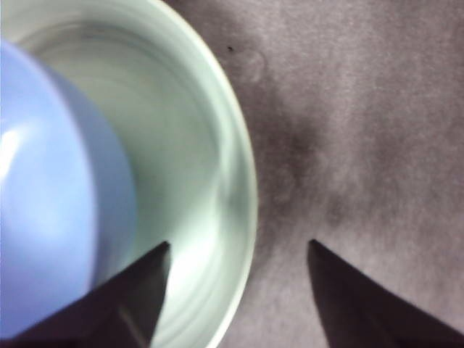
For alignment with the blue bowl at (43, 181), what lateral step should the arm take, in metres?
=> left by 0.101 m
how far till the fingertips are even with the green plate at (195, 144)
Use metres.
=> around 0.042 m
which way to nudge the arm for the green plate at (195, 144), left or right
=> left
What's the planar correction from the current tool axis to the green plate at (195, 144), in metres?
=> left by 0.021 m; up by 0.030 m
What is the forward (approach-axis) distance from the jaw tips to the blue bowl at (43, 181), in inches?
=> around 2.1 in
